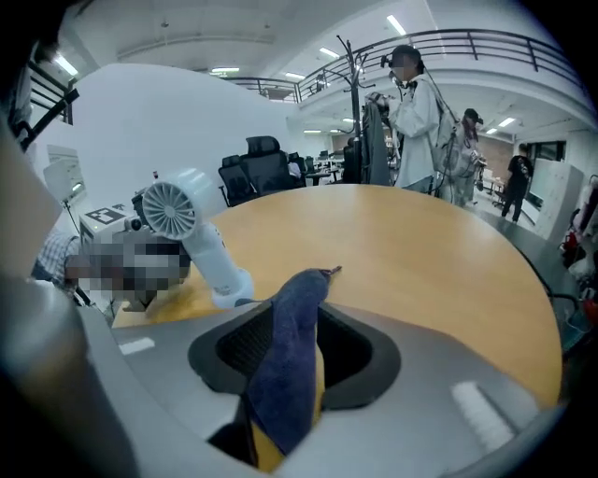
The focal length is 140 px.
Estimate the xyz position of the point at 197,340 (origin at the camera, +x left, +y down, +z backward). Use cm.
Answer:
(4.6, 4.7, -4.7)

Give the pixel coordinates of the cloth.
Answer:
[298,307]

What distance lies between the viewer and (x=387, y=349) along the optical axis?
0.045m

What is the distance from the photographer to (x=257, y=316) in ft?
0.271

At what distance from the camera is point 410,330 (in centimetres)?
5.7

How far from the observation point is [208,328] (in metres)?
0.058

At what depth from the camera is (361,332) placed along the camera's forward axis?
0.059m

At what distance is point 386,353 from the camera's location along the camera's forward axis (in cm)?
4.3

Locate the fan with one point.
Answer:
(187,218)

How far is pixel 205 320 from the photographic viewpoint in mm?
64

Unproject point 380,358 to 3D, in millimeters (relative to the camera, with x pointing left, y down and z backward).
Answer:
(-32, 47, -40)

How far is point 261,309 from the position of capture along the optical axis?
93mm
